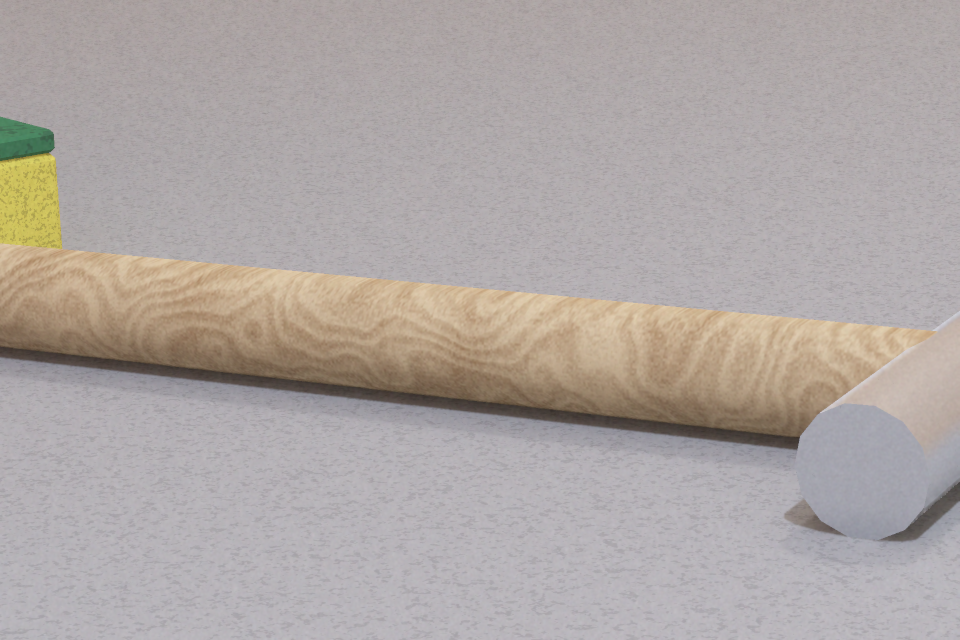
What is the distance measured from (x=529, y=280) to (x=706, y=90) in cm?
27.1

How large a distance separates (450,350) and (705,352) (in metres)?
0.060

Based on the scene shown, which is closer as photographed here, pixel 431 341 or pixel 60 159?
pixel 431 341

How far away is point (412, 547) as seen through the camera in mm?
554

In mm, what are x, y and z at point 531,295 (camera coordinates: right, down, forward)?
(11, -5, 635)

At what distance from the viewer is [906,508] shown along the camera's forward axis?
54.3 cm

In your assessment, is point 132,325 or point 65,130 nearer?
point 132,325

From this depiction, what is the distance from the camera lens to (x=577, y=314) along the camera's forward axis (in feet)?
2.045

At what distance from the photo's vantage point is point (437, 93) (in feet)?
3.349

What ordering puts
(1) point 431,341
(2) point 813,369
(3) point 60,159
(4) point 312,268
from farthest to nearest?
(3) point 60,159, (4) point 312,268, (1) point 431,341, (2) point 813,369

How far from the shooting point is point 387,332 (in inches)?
25.20

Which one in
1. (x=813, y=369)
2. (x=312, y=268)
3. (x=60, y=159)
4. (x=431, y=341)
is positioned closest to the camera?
(x=813, y=369)

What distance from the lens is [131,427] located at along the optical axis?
63.8 centimetres

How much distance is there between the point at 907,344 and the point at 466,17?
617mm

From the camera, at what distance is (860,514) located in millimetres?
548

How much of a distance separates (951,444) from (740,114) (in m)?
0.422

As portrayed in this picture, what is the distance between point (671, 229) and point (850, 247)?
0.054m

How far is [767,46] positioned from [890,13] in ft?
0.288

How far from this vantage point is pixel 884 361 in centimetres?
58.8

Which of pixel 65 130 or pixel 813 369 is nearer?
pixel 813 369

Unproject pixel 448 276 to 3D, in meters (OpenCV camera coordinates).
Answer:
(-0.008, -0.011, 0.761)

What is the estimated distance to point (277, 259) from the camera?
787 millimetres

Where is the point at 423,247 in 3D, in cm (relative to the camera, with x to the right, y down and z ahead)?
(-1.5, -2.0, 79.4)
